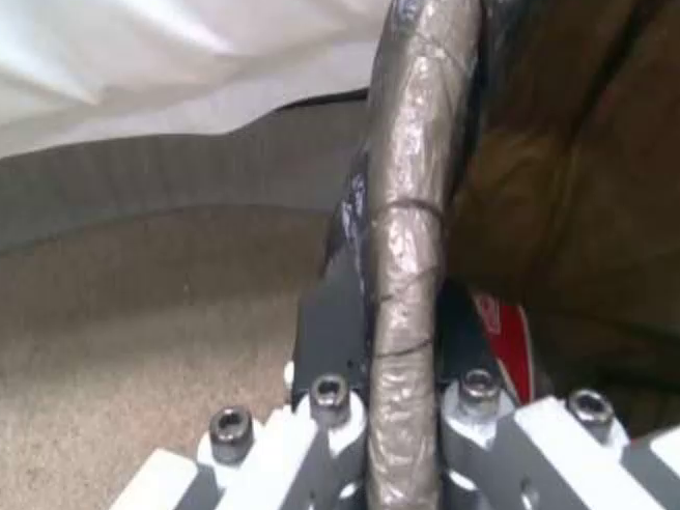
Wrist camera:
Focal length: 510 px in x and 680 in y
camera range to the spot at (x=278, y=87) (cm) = 37.7
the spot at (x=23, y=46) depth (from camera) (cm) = 29.6
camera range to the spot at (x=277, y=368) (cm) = 54.8
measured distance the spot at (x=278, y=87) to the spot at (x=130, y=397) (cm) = 31.3
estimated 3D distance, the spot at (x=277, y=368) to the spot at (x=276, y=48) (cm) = 28.9
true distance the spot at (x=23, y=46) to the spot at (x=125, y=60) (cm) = 5.7
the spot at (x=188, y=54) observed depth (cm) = 32.6
